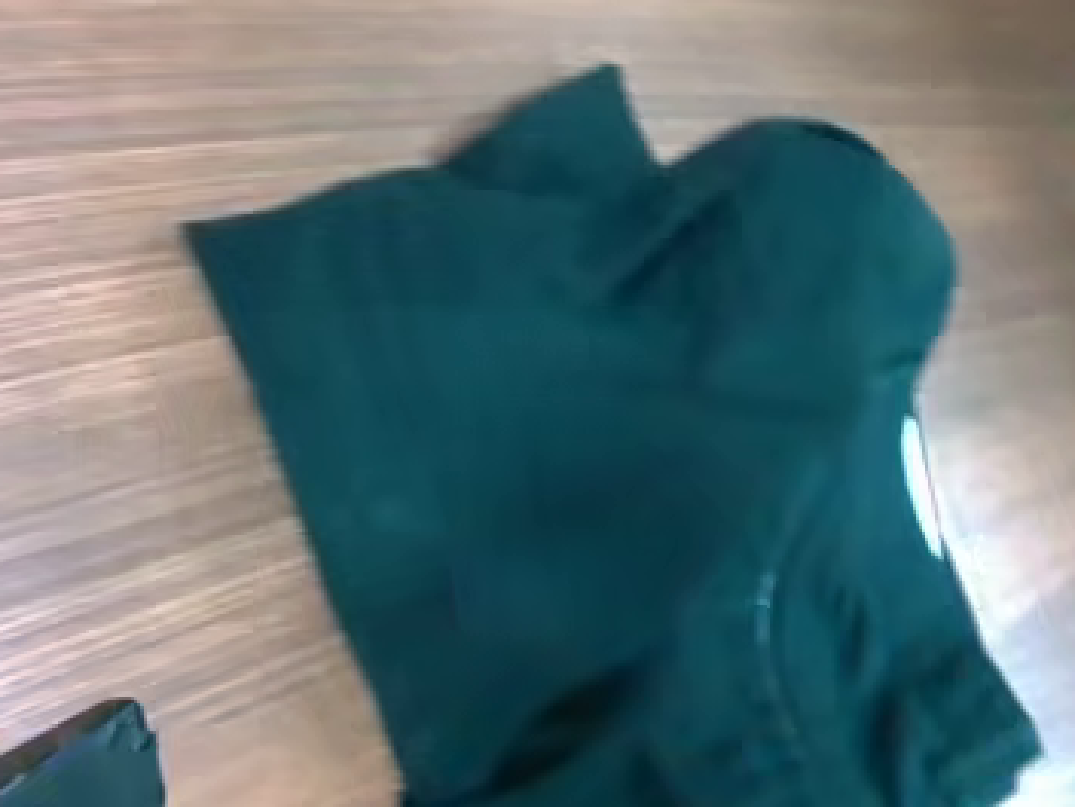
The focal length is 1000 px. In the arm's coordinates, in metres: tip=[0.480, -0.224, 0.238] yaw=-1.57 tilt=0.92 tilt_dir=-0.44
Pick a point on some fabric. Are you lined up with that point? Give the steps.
Fabric: pixel (587, 346)
Spot straight below the gripper: (237, 748)
Error right in the picture ≈ 0.096 m
Error up in the picture ≈ 0.139 m
Picture right, in the arm's axes = (cos(yaw), sin(yaw)) = (cos(-1.57), sin(-1.57)) = (0.001, -1.000)
Picture up, in the arm's axes = (-sin(yaw), cos(yaw)) = (1.000, 0.001)
Move = error right · picture right + error up · picture up = 0.096 · (0.001, -1.000) + 0.139 · (1.000, 0.001) = (0.139, -0.096) m
Goal = tip + move = (0.480, -0.224) + (0.139, -0.096) = (0.619, -0.320) m
Length of the move = √(0.139² + (-0.096)²) = 0.169 m
Lined up (within 0.02 m)? 0.169 ≥ 0.02, so no
